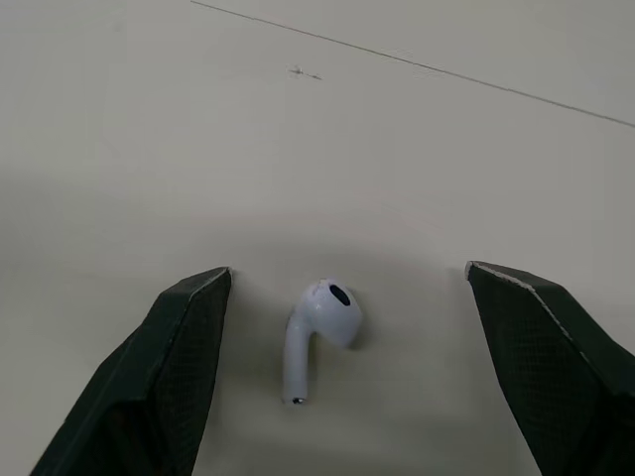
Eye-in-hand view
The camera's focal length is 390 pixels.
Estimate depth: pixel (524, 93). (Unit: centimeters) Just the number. 15.0
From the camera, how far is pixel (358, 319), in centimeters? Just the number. 9.6
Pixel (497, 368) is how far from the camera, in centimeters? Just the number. 8.6
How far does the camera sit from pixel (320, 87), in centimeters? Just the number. 13.5
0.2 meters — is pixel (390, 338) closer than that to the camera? Yes
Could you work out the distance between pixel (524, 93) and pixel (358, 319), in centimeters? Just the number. 11.6
